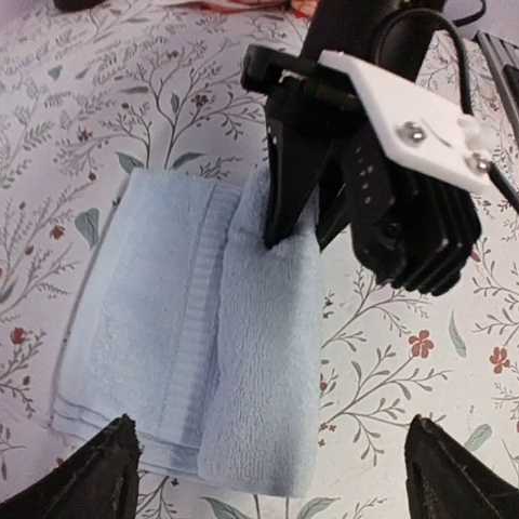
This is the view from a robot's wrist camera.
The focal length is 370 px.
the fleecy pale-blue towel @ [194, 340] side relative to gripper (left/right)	left
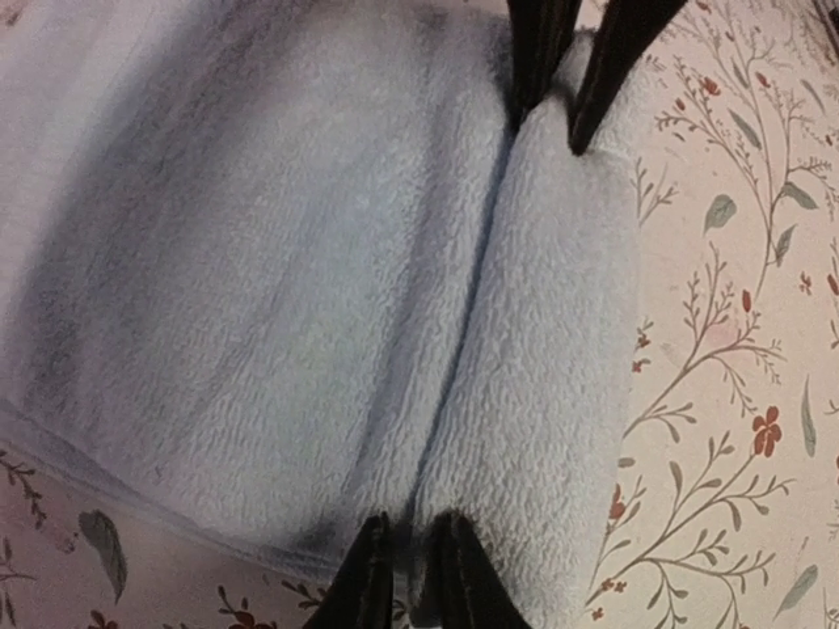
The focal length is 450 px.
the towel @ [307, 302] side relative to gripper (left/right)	left
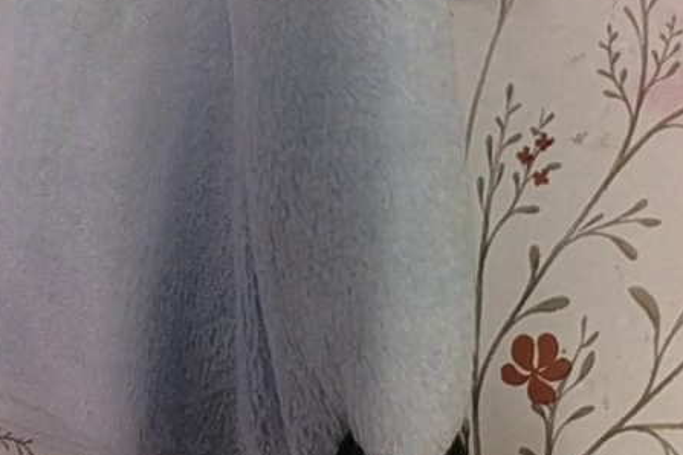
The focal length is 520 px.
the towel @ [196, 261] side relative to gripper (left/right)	left
